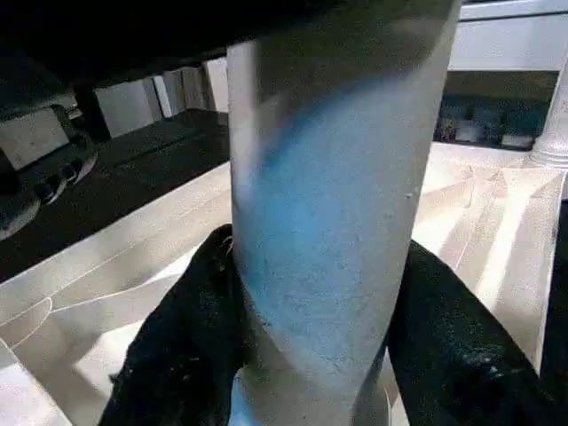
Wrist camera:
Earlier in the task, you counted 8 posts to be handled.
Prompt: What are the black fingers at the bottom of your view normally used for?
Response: Gripping and holding objects

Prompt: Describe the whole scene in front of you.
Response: A pale upright cylinder with a bluish patch fills the middle of the view, with dark gripper fingers on either side of it. Behind it is an off-white moulded plastic piece with ridges and recesses, and part of another pale post shows at the right edge. Dark surfaces and equipment are visible on the left.

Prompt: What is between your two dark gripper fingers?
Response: A pale, upright cylinder

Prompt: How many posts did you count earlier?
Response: 8 posts

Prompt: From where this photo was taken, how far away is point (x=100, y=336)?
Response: roughly 9.9 inches

